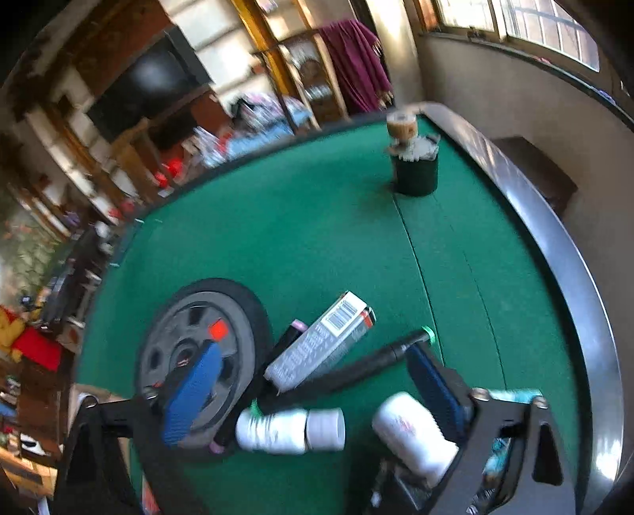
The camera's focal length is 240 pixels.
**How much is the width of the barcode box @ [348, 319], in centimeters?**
3.5 centimeters

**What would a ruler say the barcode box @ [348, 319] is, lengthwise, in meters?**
0.094 meters

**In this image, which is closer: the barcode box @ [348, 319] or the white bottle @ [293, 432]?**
the white bottle

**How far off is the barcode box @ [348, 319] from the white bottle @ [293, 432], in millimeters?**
94 millimeters

